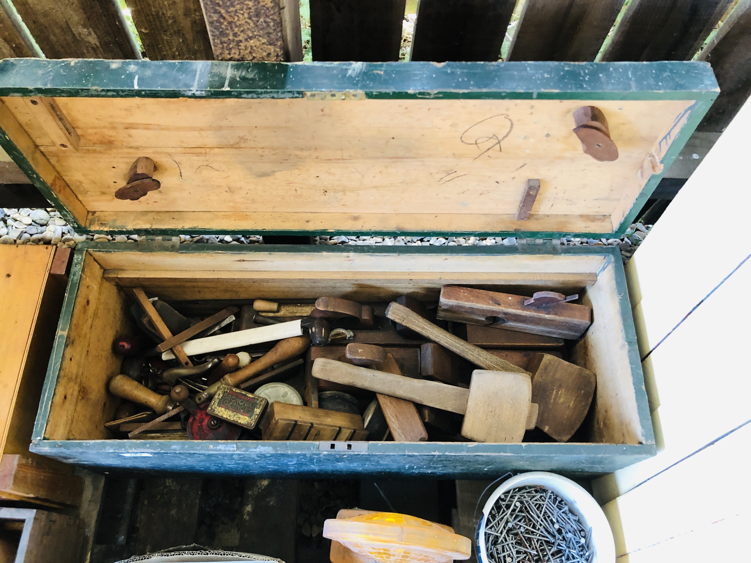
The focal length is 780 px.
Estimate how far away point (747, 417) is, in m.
0.888
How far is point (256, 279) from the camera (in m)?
1.281
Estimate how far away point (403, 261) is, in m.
1.239
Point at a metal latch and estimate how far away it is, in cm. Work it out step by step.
Pixel: (336, 95)
Edge pixels: (305, 95), (365, 95)
Size in the image = 365 - 305 = 60 px
True size ~ 7.3 cm
Depth = focal length * true size / size in the image = 780 * 7.3 / 60 = 94.9 cm
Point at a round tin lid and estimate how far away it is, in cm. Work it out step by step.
Pixel: (278, 393)
Edge pixels: (256, 389), (302, 398)
Size in the image = sqrt((302 - 256)**2 + (398 - 389)**2) = 47 px
True size ~ 7.7 cm
Depth = focal length * true size / size in the image = 780 * 7.7 / 47 = 127.8 cm
